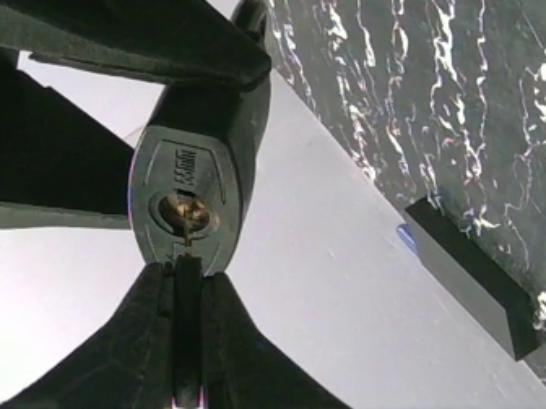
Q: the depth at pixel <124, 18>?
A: 16 centimeters.
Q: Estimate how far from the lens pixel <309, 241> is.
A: 91 centimeters.
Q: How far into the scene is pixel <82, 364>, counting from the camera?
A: 9 centimeters.
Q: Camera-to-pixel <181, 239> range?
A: 18 centimeters.
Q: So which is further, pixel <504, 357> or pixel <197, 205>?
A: Pixel <504, 357>.
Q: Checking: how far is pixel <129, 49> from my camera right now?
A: 16 centimeters.
